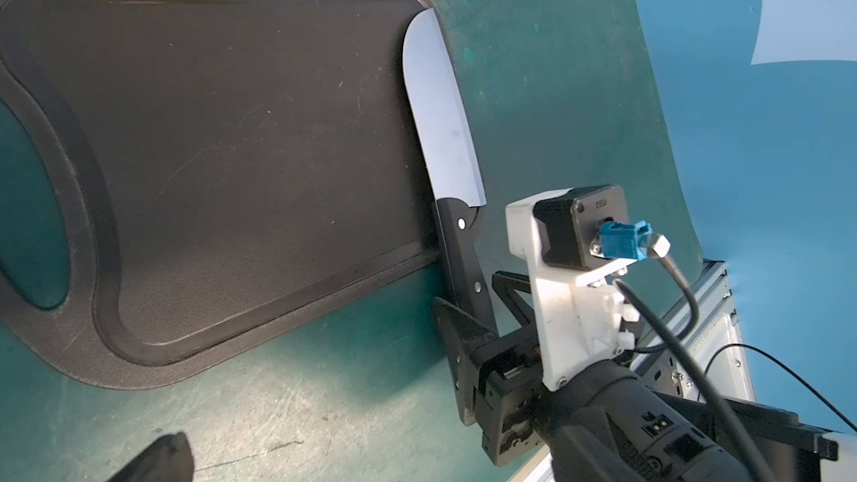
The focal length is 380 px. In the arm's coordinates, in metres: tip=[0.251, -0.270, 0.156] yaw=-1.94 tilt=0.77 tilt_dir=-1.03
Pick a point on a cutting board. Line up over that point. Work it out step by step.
Cutting board: at (222, 150)
Spot straight below the gripper: (251, 335)
Gap right in the image ~ -0.019 m
Gap up in the image ~ 0.099 m
Image right, in the arm's axes = (cos(yaw), sin(yaw)) = (cos(-1.94), sin(-1.94)) = (-0.361, -0.933)
Image up, in the arm's axes = (-sin(yaw), cos(yaw)) = (0.933, -0.361)
Move = gap right * image right + gap up * image up = -0.019 * (-0.361, -0.933) + 0.099 * (0.933, -0.361) = (0.099, -0.018) m
New position = tip + move = (0.251, -0.270) + (0.099, -0.018) = (0.350, -0.288) m
Length of the move = sqrt(0.099**2 + (-0.018)**2) = 0.101 m
Already lined up (within 0.02 m)? 0.101 >= 0.02, so no
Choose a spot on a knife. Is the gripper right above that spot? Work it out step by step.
Knife: at (443, 121)
Spot straight below the gripper: (251, 335)
Gap right in the image ~ 0.137 m
Gap up in the image ~ 0.139 m
Image right, in the arm's axes = (cos(yaw), sin(yaw)) = (cos(-1.94), sin(-1.94)) = (-0.361, -0.933)
Image up, in the arm's axes = (-sin(yaw), cos(yaw)) = (0.933, -0.361)
Move = gap right * image right + gap up * image up = 0.137 * (-0.361, -0.933) + 0.139 * (0.933, -0.361) = (0.080, -0.178) m
New position = tip + move = (0.251, -0.270) + (0.080, -0.178) = (0.331, -0.448) m
Length of the move = sqrt(0.080**2 + (-0.178)**2) = 0.195 m
Lined up (within 0.02 m)? 0.195 >= 0.02, so no
